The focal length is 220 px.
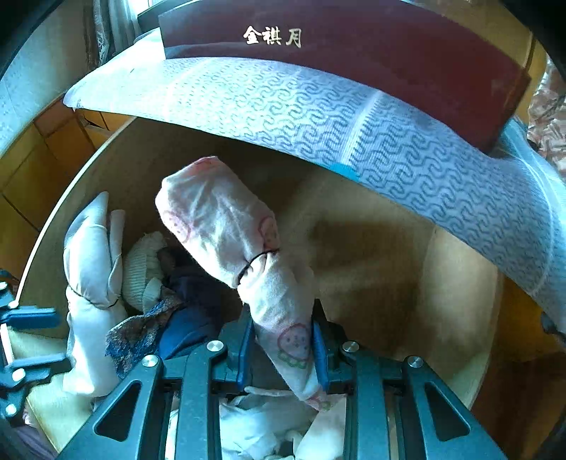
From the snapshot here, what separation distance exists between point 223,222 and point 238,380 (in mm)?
67

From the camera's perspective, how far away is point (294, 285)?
0.095 meters

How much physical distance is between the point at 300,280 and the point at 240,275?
0.028 metres

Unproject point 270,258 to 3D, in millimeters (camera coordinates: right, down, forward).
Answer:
(-5, 7, 98)

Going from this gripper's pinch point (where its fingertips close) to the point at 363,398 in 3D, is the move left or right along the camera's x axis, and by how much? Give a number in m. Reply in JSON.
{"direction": "right", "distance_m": 0.024}

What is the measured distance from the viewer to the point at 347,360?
0.232 feet

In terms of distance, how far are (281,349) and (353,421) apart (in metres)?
0.049

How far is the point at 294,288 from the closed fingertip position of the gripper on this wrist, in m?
0.039

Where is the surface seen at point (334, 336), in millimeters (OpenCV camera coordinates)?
(23, 39, 84)

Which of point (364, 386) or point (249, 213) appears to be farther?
point (249, 213)

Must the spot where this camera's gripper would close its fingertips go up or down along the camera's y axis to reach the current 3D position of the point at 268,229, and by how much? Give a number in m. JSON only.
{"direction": "up", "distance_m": 0.043}

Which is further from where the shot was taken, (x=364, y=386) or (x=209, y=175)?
(x=209, y=175)

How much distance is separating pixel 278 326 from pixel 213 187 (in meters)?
0.071

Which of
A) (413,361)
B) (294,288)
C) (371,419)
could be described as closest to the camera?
(371,419)

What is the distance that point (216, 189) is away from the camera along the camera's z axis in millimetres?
99

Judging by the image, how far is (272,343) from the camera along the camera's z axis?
90mm

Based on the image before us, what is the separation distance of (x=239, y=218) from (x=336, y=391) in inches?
3.30

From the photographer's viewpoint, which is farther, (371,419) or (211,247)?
(211,247)

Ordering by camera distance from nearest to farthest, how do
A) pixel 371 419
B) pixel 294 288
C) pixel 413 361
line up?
pixel 371 419 → pixel 413 361 → pixel 294 288

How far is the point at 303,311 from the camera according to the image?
0.307 feet

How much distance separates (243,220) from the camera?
0.099 m

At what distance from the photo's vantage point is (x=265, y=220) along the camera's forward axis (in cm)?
10.3

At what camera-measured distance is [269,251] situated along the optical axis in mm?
101

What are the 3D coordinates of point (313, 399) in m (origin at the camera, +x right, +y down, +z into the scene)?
(0.016, 0.076, 0.086)

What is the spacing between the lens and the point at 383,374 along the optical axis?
0.203 feet

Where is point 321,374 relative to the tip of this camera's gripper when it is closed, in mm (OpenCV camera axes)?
(14, 14, -58)
